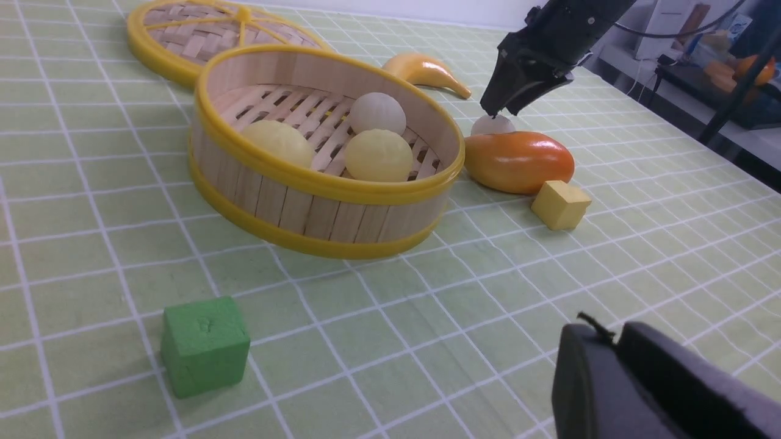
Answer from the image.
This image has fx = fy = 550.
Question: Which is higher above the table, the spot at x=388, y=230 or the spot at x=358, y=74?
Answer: spot at x=358, y=74

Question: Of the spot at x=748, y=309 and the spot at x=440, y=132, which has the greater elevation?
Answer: spot at x=440, y=132

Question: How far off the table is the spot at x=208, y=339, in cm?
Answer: 3.3

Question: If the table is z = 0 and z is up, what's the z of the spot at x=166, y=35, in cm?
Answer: 2.3

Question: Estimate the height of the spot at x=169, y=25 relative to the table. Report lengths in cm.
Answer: 2.7

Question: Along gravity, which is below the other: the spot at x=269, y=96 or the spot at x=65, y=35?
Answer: spot at x=65, y=35

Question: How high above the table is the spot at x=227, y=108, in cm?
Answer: 3.2

